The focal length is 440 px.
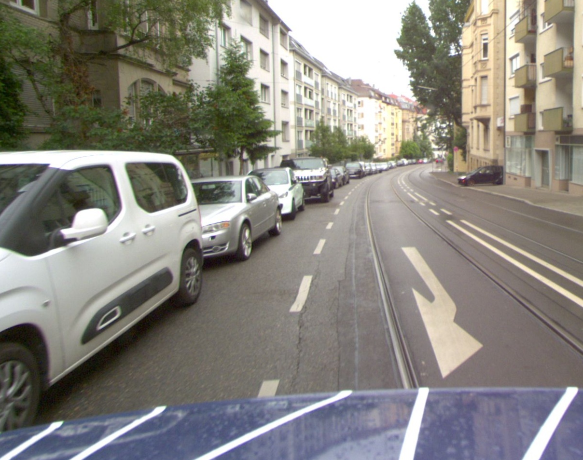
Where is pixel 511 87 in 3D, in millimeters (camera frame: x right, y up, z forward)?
(13935, 9014, 24782)

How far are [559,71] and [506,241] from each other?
12.8m

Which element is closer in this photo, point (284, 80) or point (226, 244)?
point (226, 244)

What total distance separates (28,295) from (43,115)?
438 inches

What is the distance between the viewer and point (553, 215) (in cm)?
1191

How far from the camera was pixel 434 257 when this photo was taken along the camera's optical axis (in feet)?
24.5

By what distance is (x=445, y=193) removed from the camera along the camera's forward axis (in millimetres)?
22223

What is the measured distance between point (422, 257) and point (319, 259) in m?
1.81

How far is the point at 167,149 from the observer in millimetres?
13796

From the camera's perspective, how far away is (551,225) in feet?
33.2

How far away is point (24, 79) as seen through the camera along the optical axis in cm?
1482

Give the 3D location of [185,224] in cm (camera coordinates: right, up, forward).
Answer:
(-113, 9, 580)

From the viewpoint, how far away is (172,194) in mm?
5714

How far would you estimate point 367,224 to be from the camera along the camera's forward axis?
1175cm

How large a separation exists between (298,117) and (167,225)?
164ft

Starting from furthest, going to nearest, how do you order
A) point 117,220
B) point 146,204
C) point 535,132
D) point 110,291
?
1. point 535,132
2. point 146,204
3. point 117,220
4. point 110,291

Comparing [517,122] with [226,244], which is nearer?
[226,244]

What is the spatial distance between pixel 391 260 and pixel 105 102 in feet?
42.8

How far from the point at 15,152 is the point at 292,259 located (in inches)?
335

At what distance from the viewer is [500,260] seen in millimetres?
6835

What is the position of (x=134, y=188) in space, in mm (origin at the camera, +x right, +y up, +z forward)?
(-1396, 426, 4837)

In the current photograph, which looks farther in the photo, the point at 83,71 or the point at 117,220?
the point at 83,71

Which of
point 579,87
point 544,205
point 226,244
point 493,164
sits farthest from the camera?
point 493,164
